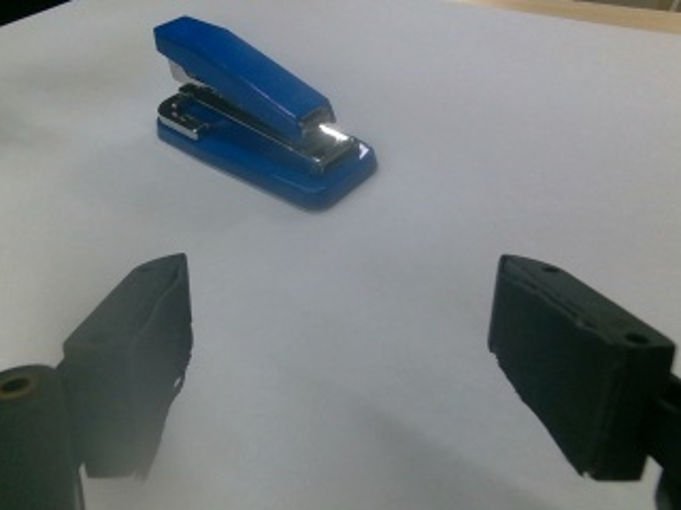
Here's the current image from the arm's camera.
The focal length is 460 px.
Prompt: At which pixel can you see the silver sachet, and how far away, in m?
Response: not in frame

Prompt: Locate the stapler and estimate the distance from the camera (m).
Response: column 258, row 107, 0.215 m

Prompt: Estimate the real-world distance between the point at column 150, row 234 and the point at column 205, row 69. In m, please. Leave out the unit.
Response: 0.089

Prompt: Is the separation between the point at column 141, row 30 and the camera under 0.99 m? (Y/N)
Response: Y

